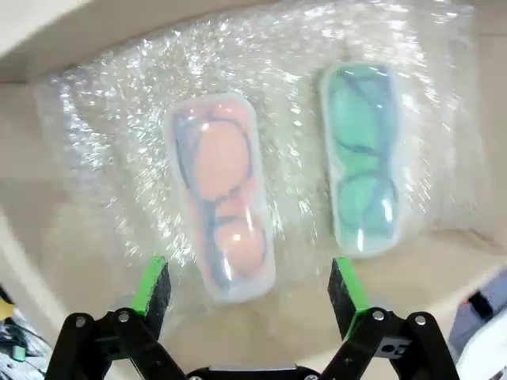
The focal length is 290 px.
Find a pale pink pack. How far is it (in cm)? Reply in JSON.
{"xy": [220, 194], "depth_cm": 22.3}
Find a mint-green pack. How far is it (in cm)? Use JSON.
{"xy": [364, 158], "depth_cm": 20.4}
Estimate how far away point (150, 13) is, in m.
0.13
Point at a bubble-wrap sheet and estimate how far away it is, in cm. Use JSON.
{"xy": [261, 71], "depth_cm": 19.1}
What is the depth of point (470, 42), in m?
0.18
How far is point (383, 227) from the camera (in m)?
0.23
